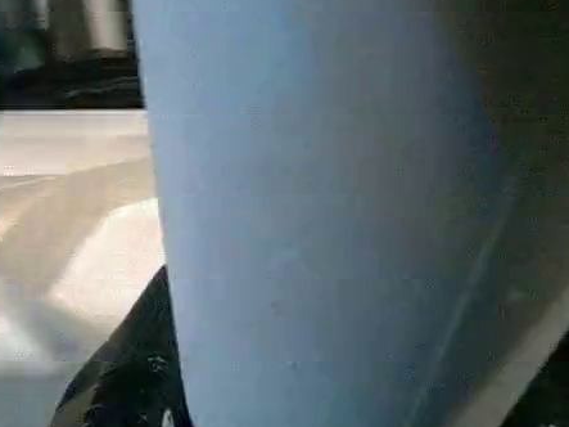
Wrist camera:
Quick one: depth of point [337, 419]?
Around 57 mm.
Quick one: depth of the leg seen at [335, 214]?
Around 46 mm.
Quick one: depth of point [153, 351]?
Around 69 mm.
